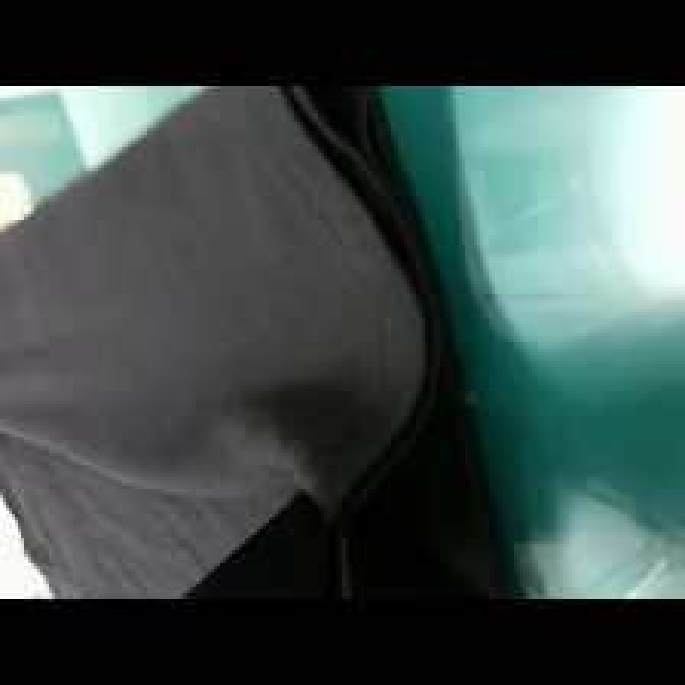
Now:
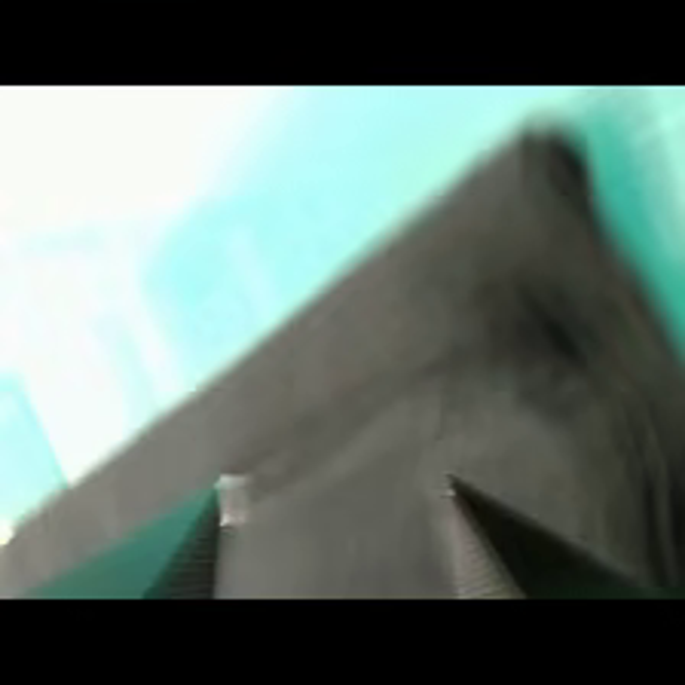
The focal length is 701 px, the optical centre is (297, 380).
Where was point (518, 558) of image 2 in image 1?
on the gripper
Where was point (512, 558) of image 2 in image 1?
on the gripper
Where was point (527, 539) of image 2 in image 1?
on the gripper
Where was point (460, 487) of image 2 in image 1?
on the gripper
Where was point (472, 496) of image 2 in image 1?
on the gripper
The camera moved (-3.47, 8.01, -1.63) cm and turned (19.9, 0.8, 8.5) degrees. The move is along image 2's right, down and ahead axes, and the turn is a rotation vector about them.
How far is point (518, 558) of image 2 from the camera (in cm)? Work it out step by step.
Match in image 1: it moves with the camera, so can't triangulate
Estimated depth ≈ 11.6 cm
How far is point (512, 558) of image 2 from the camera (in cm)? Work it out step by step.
Match in image 1: it moves with the camera, so can't triangulate
Estimated depth ≈ 11.6 cm
